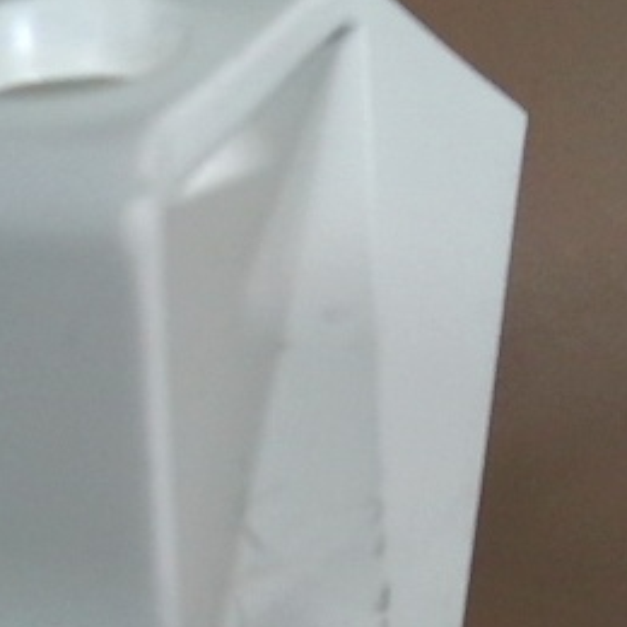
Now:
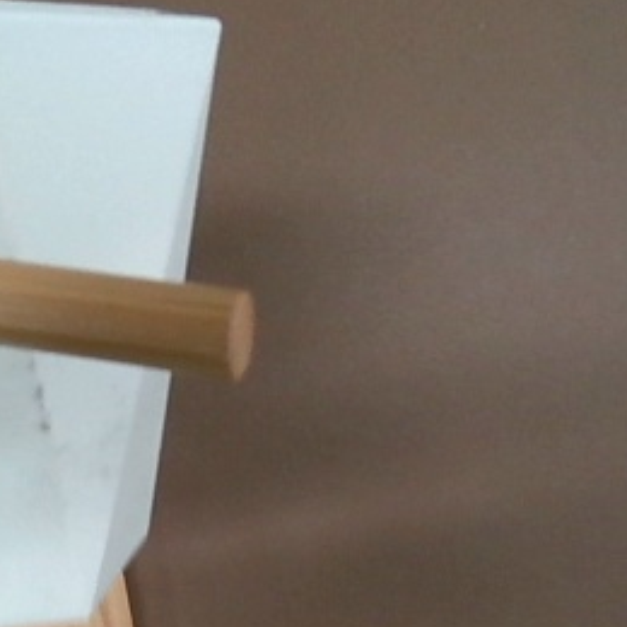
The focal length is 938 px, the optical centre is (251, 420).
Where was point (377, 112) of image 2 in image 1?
hidden
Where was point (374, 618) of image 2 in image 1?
out of view
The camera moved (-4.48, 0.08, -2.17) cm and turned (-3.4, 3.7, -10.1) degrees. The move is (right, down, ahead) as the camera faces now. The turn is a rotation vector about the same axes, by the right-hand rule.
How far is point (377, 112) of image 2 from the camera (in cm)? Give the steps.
In image 1: hidden, so can't triangulate
Depth by eye: about 39.6 cm
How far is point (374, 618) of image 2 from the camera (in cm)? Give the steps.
In image 1: out of view, so can't triangulate
Depth by eye: about 39.8 cm
